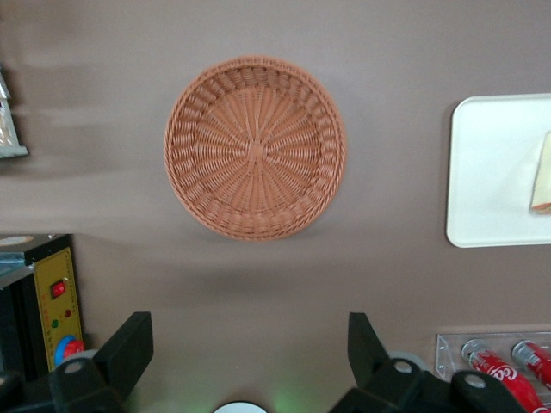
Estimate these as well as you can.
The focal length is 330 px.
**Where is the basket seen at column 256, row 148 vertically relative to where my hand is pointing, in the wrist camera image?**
9.0 cm up

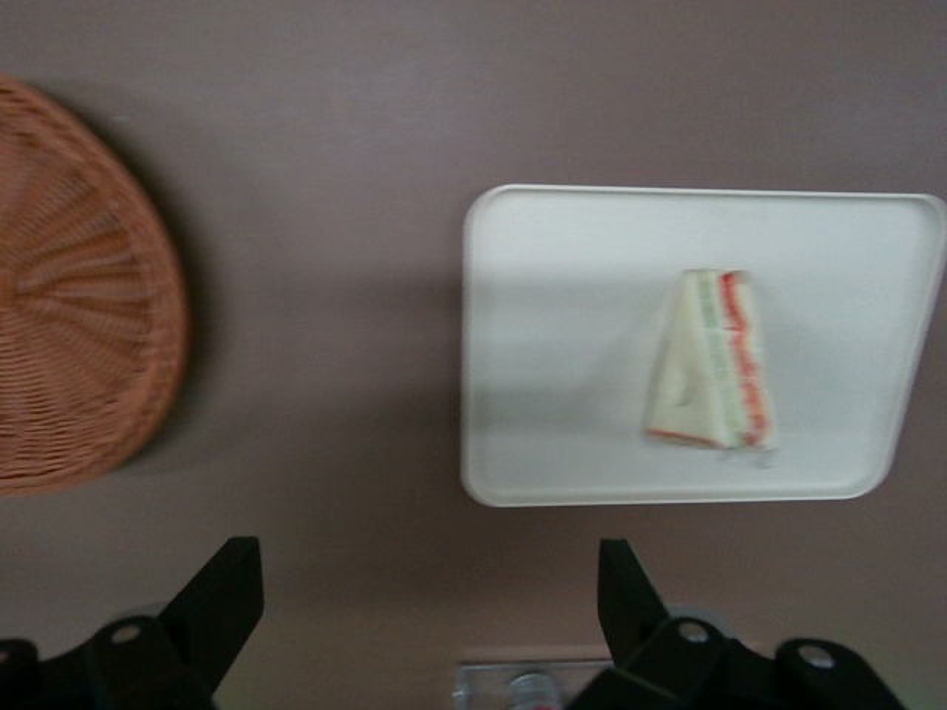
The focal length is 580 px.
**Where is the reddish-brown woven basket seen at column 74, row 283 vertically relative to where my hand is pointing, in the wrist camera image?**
6.7 cm up

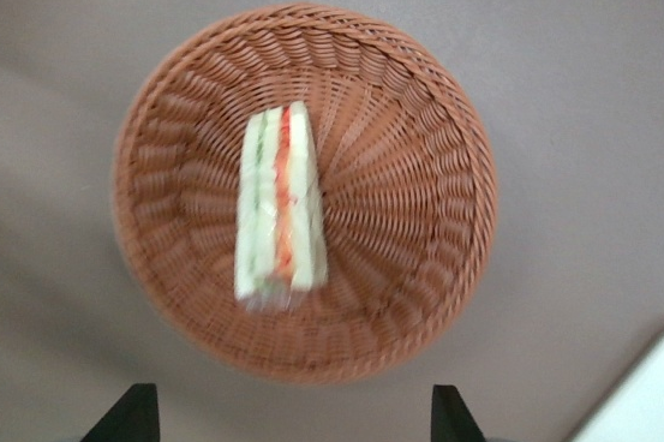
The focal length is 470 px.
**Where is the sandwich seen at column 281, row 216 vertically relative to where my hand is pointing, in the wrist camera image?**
4.4 cm up

